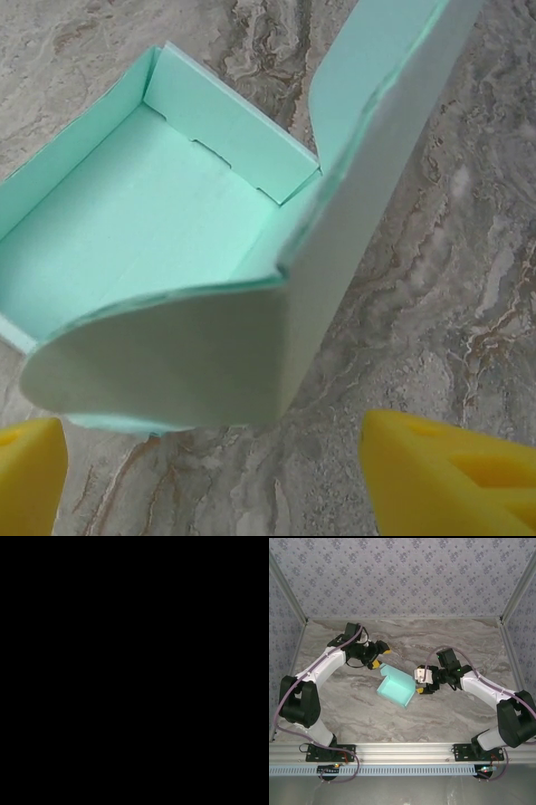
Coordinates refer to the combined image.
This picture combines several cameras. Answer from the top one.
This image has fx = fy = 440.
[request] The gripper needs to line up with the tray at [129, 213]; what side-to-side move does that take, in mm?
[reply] Close to 39 mm to the left.
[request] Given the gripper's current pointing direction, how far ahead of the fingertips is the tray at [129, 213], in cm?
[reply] Looks like 14 cm.
